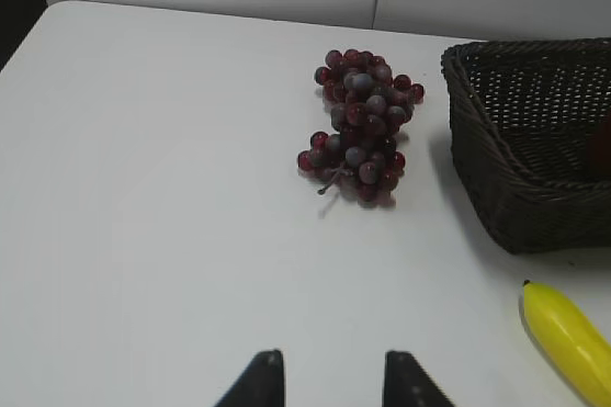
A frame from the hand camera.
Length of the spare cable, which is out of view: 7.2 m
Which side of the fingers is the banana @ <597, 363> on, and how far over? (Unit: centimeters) 17.4 right
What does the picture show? A bunch of dark red grapes, a yellow banana and a dark woven basket on a white table, with the gripper's black fingertips at the bottom edge.
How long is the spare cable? 7.2 m
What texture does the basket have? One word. Woven
